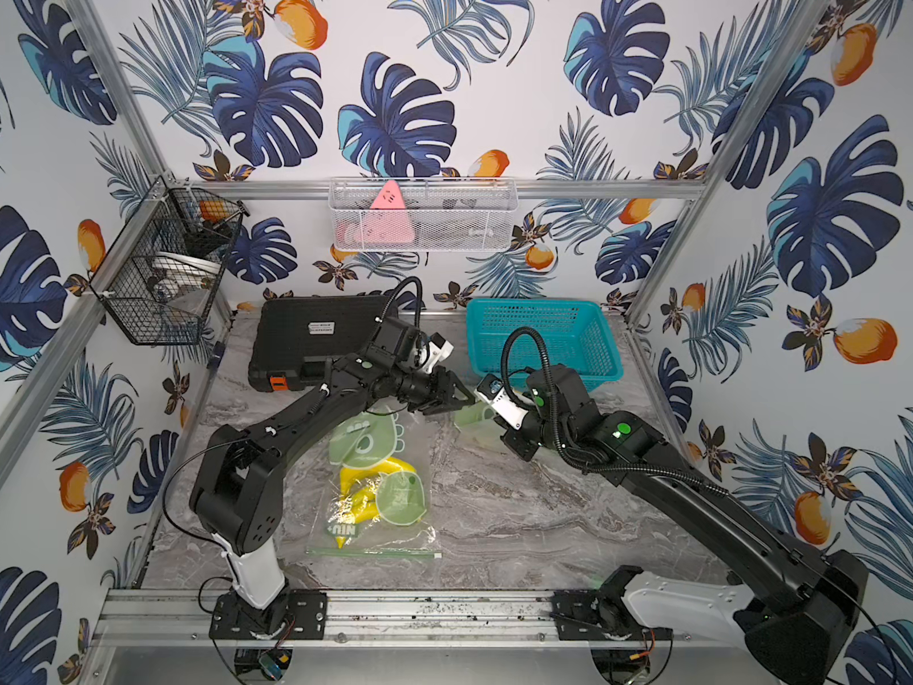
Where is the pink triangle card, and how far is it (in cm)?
(387, 221), 92.9 cm
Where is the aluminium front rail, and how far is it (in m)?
(404, 617), 0.770 m
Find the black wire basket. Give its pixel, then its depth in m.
(160, 282), 0.850 m
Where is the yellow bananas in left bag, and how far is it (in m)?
(358, 500), 0.873 m
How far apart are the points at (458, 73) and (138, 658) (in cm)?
117.5
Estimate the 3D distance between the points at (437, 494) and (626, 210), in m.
0.800
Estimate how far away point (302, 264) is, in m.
1.152
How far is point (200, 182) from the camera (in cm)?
95.3
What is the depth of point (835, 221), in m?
0.670
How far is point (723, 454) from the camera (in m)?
0.912
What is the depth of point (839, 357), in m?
0.659
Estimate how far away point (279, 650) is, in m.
0.736
